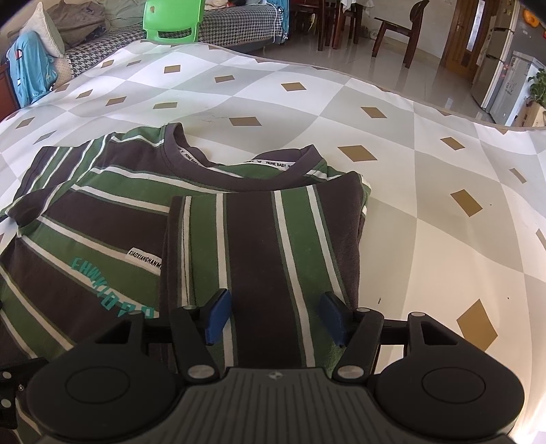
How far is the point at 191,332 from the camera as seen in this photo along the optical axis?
77 millimetres

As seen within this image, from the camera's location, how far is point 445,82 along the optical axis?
1.89 m

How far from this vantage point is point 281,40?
57.78 inches

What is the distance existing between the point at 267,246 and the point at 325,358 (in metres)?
0.09

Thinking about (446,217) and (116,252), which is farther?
(446,217)

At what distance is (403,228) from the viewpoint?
0.22m

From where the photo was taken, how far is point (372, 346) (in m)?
0.07

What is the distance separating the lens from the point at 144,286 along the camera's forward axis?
16.4 centimetres

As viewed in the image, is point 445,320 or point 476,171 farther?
point 476,171

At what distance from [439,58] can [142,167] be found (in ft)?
15.12

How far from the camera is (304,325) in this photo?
15.1 centimetres

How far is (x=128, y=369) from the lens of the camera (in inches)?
2.02

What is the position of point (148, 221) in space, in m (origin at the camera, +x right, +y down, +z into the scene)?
(-0.108, -0.014, 0.198)

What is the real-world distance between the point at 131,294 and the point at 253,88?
45.8 cm

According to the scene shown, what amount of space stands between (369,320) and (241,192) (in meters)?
0.16

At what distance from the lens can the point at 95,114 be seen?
14.96 inches

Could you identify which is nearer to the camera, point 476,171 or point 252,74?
point 476,171

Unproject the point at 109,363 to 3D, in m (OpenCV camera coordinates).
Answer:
(-0.044, 0.034, 0.051)

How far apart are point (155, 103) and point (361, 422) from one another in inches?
20.98

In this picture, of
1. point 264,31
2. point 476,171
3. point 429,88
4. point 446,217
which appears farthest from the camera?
point 429,88

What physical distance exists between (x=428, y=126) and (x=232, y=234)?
47.5cm

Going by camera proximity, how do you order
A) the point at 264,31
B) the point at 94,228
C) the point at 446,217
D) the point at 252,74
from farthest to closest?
the point at 264,31, the point at 252,74, the point at 446,217, the point at 94,228

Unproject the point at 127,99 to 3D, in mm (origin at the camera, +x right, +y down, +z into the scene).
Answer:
(-329, -307, 433)
